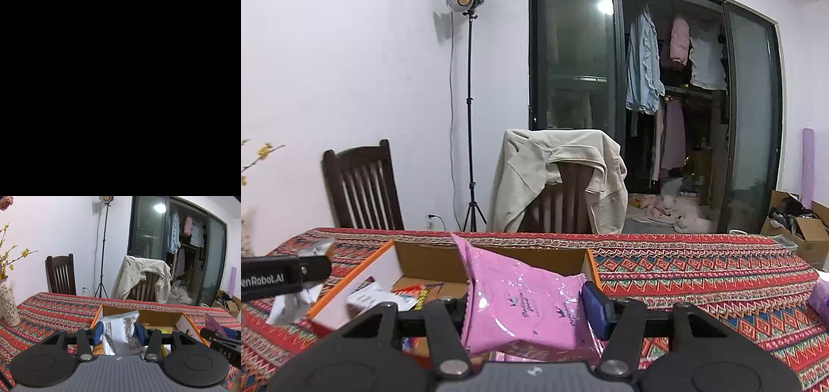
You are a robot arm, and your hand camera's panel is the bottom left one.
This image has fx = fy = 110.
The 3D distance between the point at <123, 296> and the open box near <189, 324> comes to 80.3 centimetres.
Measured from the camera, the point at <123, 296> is 110.4 centimetres away.
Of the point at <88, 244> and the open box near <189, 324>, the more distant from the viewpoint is the point at <88, 244>.
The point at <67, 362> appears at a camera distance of 4.9 centimetres.
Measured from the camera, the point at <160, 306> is 59.1 centimetres away.
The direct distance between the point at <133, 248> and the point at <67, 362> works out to 193.1 centimetres.
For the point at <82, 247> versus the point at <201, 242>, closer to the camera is the point at <82, 247>.
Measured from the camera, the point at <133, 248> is 176.7 centimetres away.
